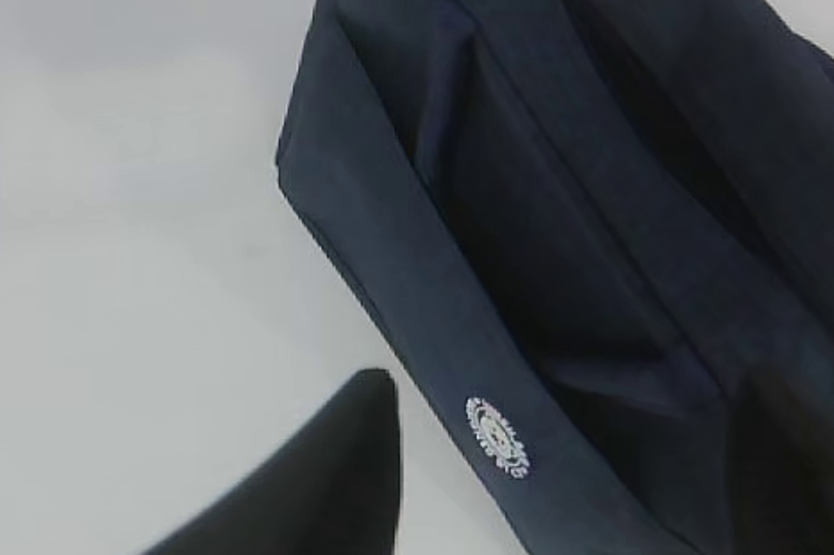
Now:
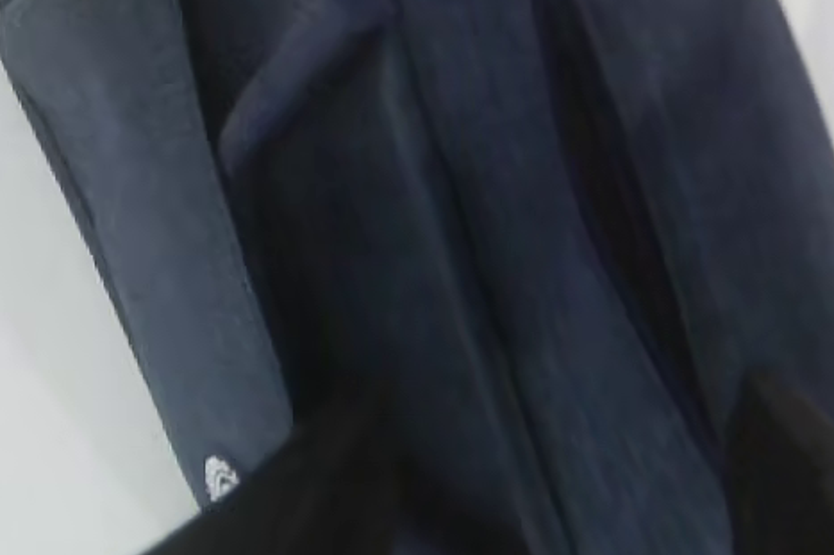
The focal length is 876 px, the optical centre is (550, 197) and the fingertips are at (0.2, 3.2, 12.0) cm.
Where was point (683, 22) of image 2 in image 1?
[675, 1]
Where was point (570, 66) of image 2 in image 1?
[609, 49]
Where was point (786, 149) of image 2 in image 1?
[767, 55]
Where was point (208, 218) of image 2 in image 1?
[422, 218]
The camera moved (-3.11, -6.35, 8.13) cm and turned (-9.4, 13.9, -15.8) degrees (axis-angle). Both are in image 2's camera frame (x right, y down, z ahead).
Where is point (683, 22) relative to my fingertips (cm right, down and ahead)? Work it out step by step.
In image 1: (675, 1)
Lens distortion: small
Without the rotation = (675, 1) rotated by (9.4, -13.9, 15.8) degrees = (535, -138)
Parallax in y = -138 − 22 = -160 px
Pixels from centre = -138 − 197 = -335 px
Depth = (focal length × move down − pixels from centre × move ahead) ÷ parallax = (876 × (-6.35) − (-335) × 8.13) ÷ (-160) = (-5562.6 − (-2723.55)) ÷ (-160) = -2839.05 ÷ (-160) = 17.7 cm
Right of the camera = (x − centre x) × depth ÷ focal length = (683 − 550) × 17.7 ÷ 876 = 2.7 cm
Down from the camera = (y − centre y) × depth ÷ focal length = (22 − 197) × 17.7 ÷ 876 = -3.5 cm
Offset = (right, down, depth) − fingertips = (2.7, -3.5, 17.7) − (0.2, 3.2, 12.0) = (2.5, -6.7, 5.7) cm
Between the fingers? no
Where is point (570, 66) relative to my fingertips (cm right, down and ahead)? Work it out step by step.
In image 1: (609, 49)
Lens distortion: small
Without the rotation = (609, 49) rotated by (9.4, -13.9, 15.8) degrees = (456, -112)
Parallax in y = -112 − 66 = -178 px
Pixels from centre = -112 − 197 = -309 px
Depth = (focal length × move down − pixels from centre × move ahead) ÷ parallax = (876 × (-6.35) − (-309) × 8.13) ÷ (-178) = (-5562.6 − (-2512.17)) ÷ (-178) = -3050.43 ÷ (-178) = 17.1 cm
Right of the camera = (x − centre x) × depth ÷ focal length = (570 − 550) × 17.1 ÷ 876 = 0.4 cm
Down from the camera = (y − centre y) × depth ÷ focal length = (66 − 197) × 17.1 ÷ 876 = -2.6 cm
Offset = (right, down, depth) − fingertips = (0.4, -2.6, 17.1) − (0.2, 3.2, 12.0) = (0.2, -5.8, 5.1) cm
Between the fingers? no
